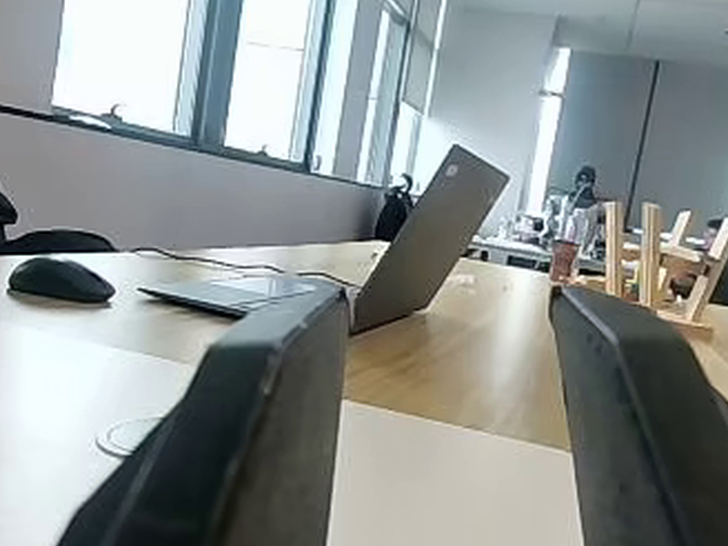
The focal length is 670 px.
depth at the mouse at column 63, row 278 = 770 millimetres.
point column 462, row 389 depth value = 666 millimetres.
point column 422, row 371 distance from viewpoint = 707 millimetres.
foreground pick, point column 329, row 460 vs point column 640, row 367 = Point column 640, row 367.
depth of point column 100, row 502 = 64 millimetres.
